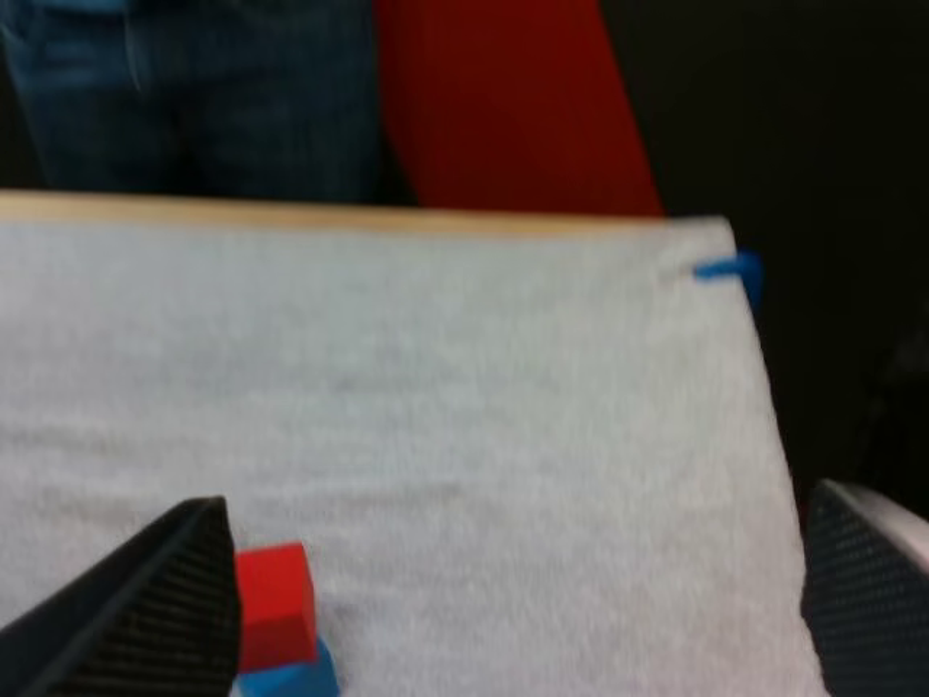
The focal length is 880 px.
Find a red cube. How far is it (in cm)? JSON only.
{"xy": [276, 584], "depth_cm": 39.4}
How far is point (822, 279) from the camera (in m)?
1.06
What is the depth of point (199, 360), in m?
0.62
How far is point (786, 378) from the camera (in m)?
1.14
